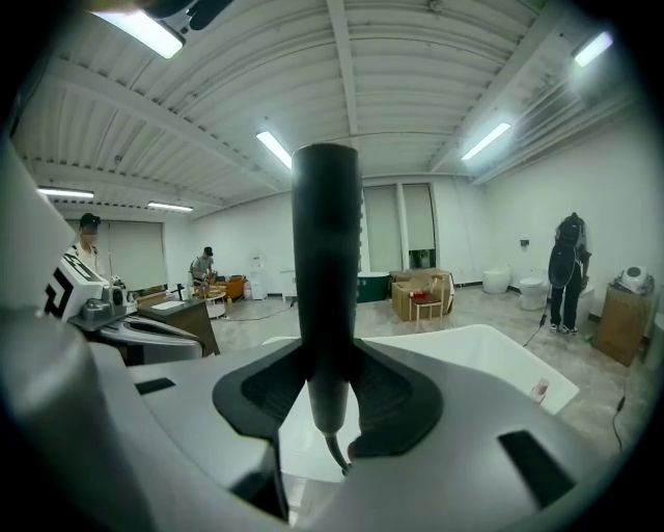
Could you tell me how far apart the handle at [325, 270] and point [260, 188] really are?
=> 4.57 m
i need the depth for the handle at [325, 270]
=> 0.07 m
Quick check: how far is point [273, 327] from point [388, 294]?
=> 2.35 m
For point [273, 327] and point [217, 239], whose distance to the camera is larger?
=> point [217, 239]
